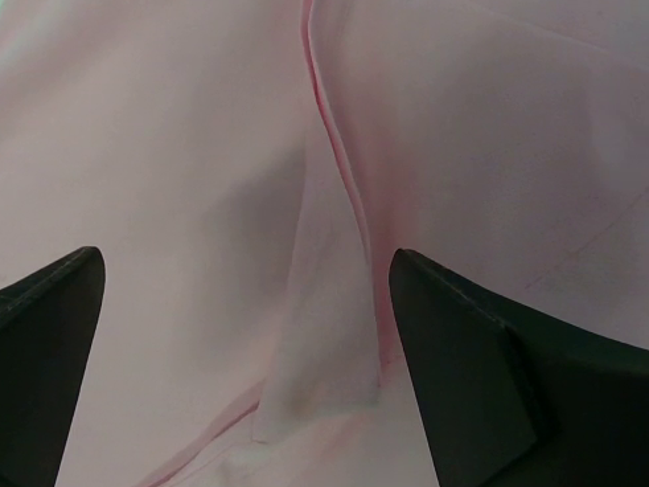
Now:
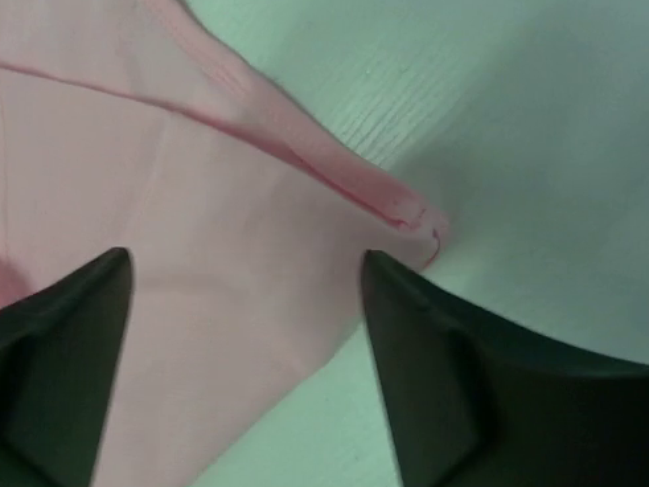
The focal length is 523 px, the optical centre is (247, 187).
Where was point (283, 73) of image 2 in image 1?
out of view
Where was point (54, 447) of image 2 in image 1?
on the gripper
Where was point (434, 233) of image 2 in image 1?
out of view
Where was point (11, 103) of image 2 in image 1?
hidden
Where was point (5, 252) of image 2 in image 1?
out of view
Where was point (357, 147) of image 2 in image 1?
out of view
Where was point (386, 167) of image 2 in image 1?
out of view
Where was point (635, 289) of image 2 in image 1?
out of view
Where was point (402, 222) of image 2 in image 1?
out of view
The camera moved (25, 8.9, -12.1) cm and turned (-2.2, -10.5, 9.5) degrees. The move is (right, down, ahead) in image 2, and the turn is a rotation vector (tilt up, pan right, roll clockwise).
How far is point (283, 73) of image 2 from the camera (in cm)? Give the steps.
Same point in image 1: out of view, so can't triangulate
Depth by eye ≈ 20.4 cm
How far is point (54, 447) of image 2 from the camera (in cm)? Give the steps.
Same point in image 1: it moves with the camera, so can't triangulate
Depth by eye ≈ 9.1 cm
